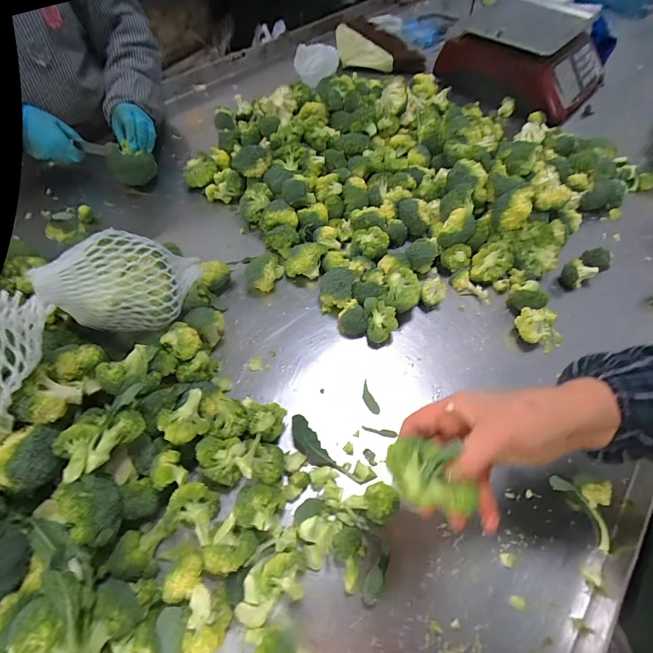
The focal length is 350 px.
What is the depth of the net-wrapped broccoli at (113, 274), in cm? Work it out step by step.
Edge pixels: (32, 268), (168, 325)
Actual size ~ 17.8 cm
Size in the image = sqrt((168 - 32)**2 + (325 - 268)**2) = 147 px
Depth = focal length * actual size / size in the image = 350 * 17.8 / 147 = 42.4 cm
